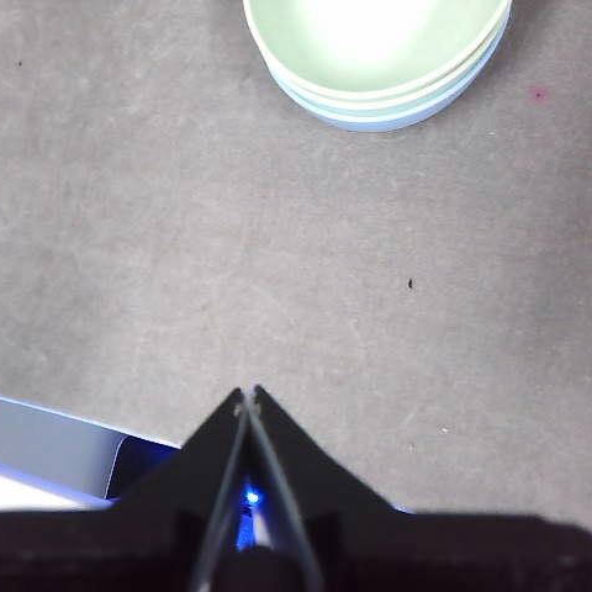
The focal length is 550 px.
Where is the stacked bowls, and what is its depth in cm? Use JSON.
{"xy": [378, 56], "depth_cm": 35.7}
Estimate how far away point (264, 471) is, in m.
0.102
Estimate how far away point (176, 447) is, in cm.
36.2
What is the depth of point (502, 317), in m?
0.316
